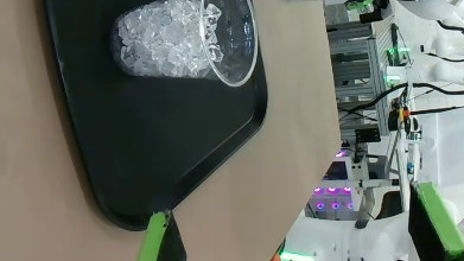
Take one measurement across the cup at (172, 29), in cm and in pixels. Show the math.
True span ≈ 12.6 cm
Opposite edges: (113, 29), (255, 29)
Apparent span = 255 − 113 = 142 px
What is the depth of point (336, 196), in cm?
283.4
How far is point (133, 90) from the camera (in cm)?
38.1
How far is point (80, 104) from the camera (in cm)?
31.7
